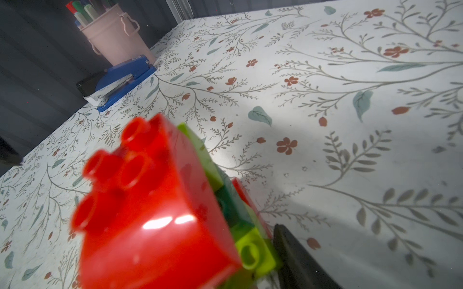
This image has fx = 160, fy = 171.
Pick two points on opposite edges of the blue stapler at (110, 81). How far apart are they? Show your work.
Actual size ≈ 17.2 cm
Edges: (86, 100), (144, 55)
Size in the image = √((144 - 86)² + (100 - 55)²) = 73 px
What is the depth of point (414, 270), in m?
0.079
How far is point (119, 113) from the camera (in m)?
0.313
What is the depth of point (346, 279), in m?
0.085
